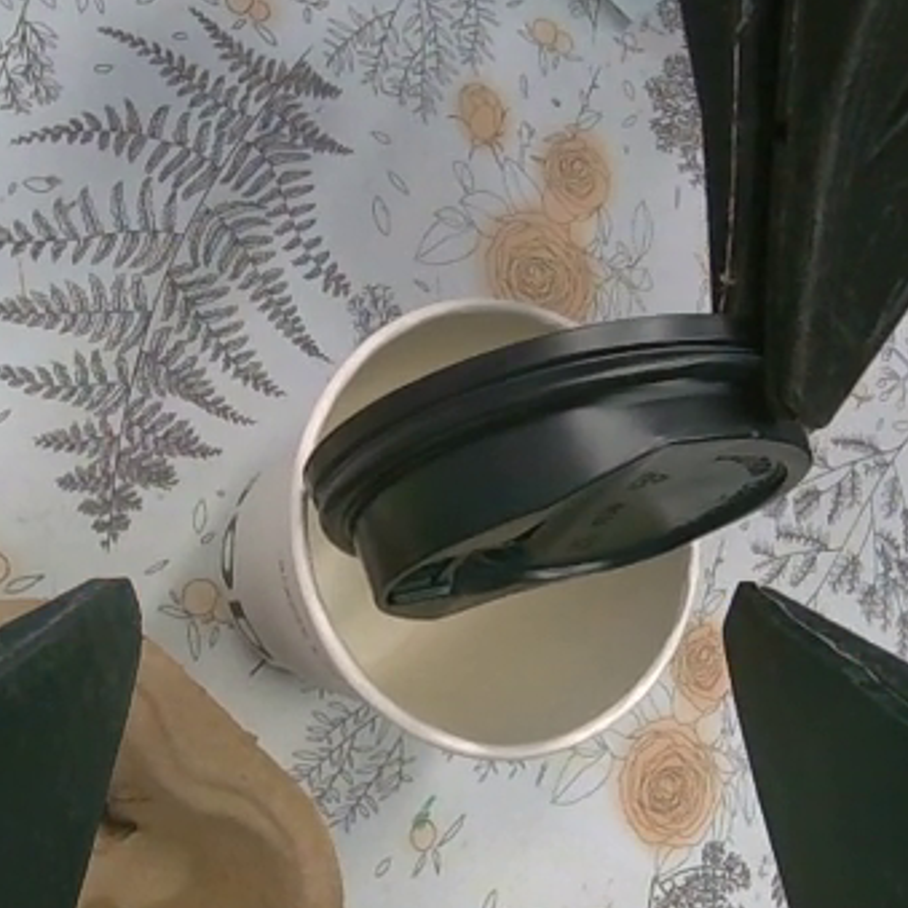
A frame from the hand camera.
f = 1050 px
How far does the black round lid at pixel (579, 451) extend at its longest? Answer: 69 mm
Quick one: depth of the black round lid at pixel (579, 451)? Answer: 145 mm
